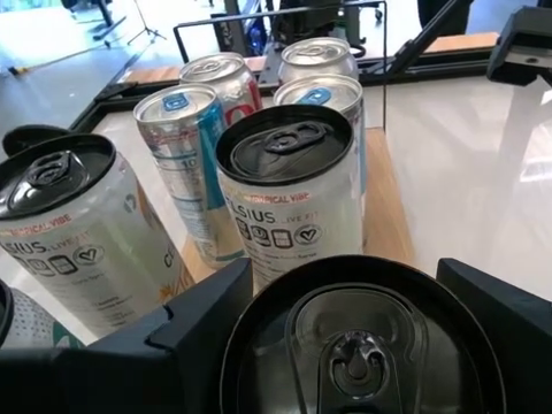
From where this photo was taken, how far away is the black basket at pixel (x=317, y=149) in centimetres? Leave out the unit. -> not in the image
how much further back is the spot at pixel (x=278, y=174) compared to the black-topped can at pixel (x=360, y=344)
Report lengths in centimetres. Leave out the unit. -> 6.6
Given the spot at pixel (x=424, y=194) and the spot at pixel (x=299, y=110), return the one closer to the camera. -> spot at pixel (x=299, y=110)
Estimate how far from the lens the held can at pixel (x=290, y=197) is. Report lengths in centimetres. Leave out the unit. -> 13.9
